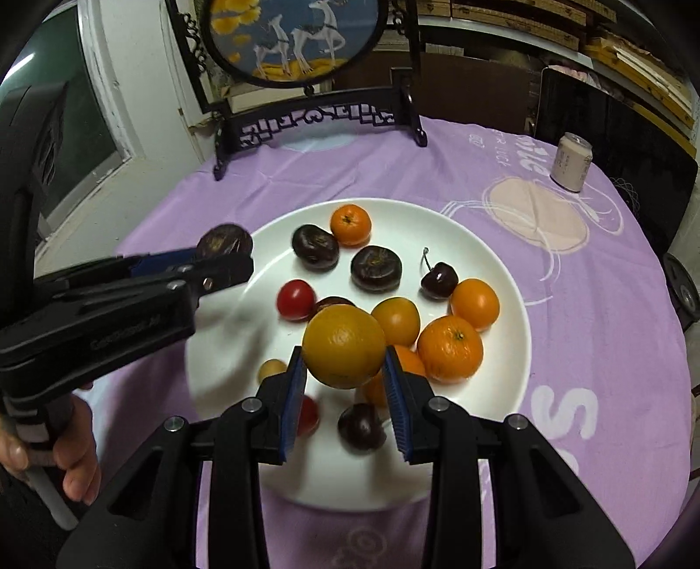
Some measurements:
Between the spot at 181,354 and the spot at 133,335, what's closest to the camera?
The spot at 133,335.
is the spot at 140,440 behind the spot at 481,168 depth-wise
No.
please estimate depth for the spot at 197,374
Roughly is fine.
About 6 inches.
